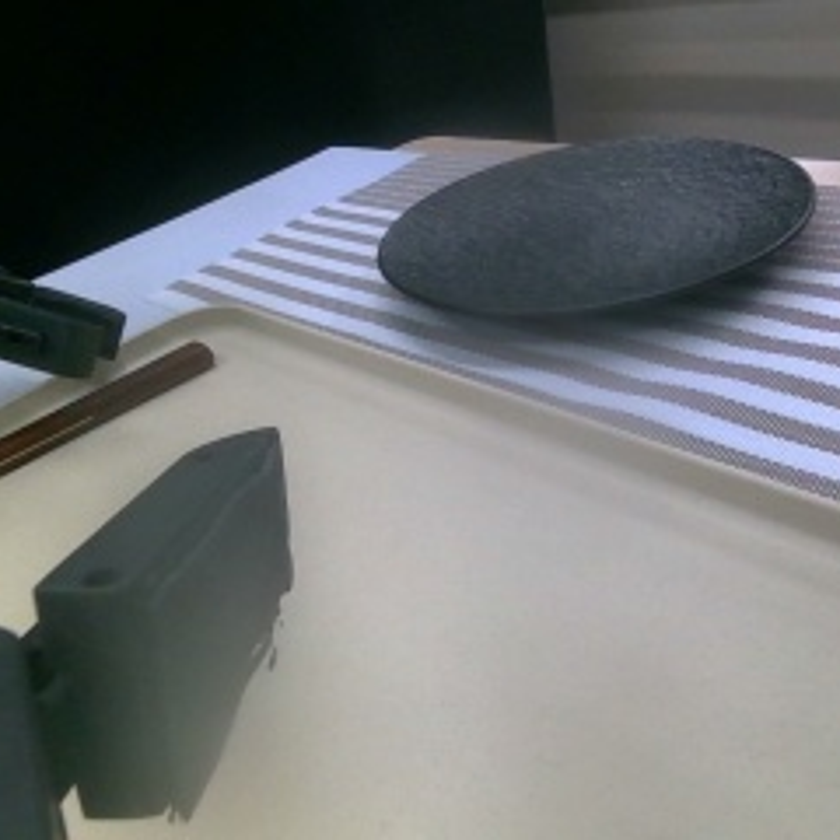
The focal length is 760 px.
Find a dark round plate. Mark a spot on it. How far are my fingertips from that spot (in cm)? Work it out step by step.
Where the fingertips would meet: pixel (573, 463), depth ≈ 11.2 cm
Dark round plate: pixel (589, 229), depth ≈ 38.6 cm
Forward = object depth − fingertip depth = 38.6 − 11.2 = 27.4 cm
Right of the fingertips ≈ 3.0 cm
Down from the fingertips ≈ -10.3 cm
Straight-line distance = √(forward² + right² + down²) = √(27.4² + 3.0² + (-10.3)²) = 29.4 cm
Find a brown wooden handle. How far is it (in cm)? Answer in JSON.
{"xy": [187, 358], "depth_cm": 33.7}
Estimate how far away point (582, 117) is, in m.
1.689
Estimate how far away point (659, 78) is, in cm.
154.1
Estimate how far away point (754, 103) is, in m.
1.460
